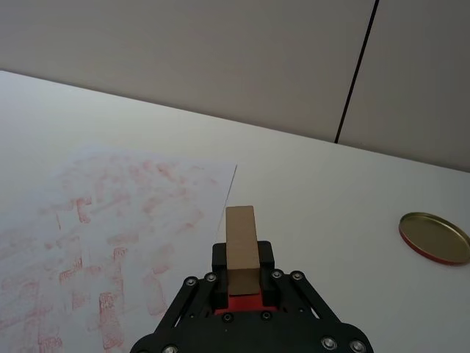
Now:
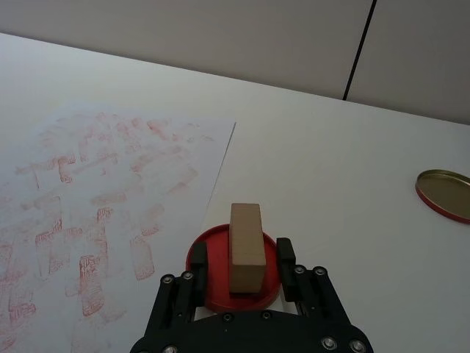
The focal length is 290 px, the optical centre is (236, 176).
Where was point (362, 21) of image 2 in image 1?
[350, 75]
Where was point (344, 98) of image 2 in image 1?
[336, 141]
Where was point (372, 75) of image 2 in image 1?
[361, 121]
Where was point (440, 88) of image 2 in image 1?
[422, 134]
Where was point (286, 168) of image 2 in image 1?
[282, 209]
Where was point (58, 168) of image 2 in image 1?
[76, 209]
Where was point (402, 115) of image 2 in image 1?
[389, 158]
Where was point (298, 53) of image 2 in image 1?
[293, 100]
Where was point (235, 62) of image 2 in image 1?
[236, 106]
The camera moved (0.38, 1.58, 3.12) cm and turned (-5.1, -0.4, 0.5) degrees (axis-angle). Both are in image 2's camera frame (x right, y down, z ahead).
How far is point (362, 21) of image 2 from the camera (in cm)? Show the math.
In image 1: (350, 75)
Lens distortion: small
With the camera's turn undone = (350, 75) rotated by (5.1, 0.4, -0.5) degrees = (356, 44)
Shift in y = 44 - 21 = 23 px
Pixels from centre = 44 - 176 = -132 px
Depth = (focal length · move down - pixels from centre · move ahead) / shift = (290 · 1.58 - (-132) · 3.12) / 23 = (458.2 - (-411.84)) / 23 = 870.04 / 23 = 37.8 cm
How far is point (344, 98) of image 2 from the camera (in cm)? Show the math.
In image 1: (336, 141)
Lens distortion: small
With the camera's turn undone = (336, 141) rotated by (5.1, 0.4, -0.5) degrees = (339, 113)
Shift in y = 113 - 98 = 15 px
Pixels from centre = 113 - 176 = -63 px
Depth = (focal length · move down - pixels from centre · move ahead) / shift = (290 · 1.58 - (-63) · 3.12) / 15 = (458.2 - (-196.56)) / 15 = 654.76 / 15 = 43.7 cm
